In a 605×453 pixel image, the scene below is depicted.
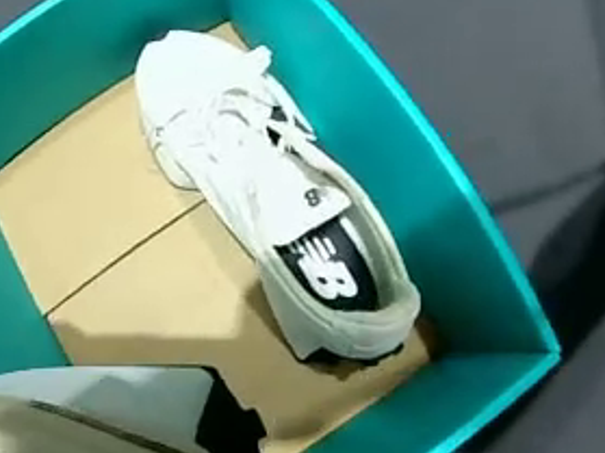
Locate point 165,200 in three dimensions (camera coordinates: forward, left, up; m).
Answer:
(0.362, 0.109, 0.024)

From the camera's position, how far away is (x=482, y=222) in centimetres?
24.0

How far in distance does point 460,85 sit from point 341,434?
340 mm

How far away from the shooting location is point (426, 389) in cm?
30.9

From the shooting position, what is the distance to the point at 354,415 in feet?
1.12

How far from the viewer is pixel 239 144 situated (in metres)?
0.28

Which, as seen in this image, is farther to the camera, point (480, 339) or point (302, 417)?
point (302, 417)

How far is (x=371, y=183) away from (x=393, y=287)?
0.303ft

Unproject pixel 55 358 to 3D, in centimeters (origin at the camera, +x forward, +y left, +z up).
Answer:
(30.5, 19.0, -9.2)

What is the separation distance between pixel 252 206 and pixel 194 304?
0.404 feet

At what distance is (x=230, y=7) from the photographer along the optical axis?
1.245 feet

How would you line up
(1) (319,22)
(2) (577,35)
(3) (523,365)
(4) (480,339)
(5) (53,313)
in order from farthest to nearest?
(2) (577,35), (5) (53,313), (4) (480,339), (1) (319,22), (3) (523,365)

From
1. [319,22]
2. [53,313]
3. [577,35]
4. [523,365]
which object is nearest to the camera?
[523,365]

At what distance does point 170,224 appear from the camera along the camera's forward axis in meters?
0.36

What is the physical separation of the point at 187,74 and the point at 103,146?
0.11 m

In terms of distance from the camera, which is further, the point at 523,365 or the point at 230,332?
the point at 230,332

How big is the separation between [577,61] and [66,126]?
54.4 cm

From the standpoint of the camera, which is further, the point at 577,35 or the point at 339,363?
the point at 577,35

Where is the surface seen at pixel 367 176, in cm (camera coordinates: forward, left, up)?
(33.9, -4.8, 3.8)

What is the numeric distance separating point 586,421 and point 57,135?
572 millimetres

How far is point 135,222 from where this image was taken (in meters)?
0.35

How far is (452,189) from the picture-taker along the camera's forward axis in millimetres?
250

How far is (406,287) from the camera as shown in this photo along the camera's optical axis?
255 mm
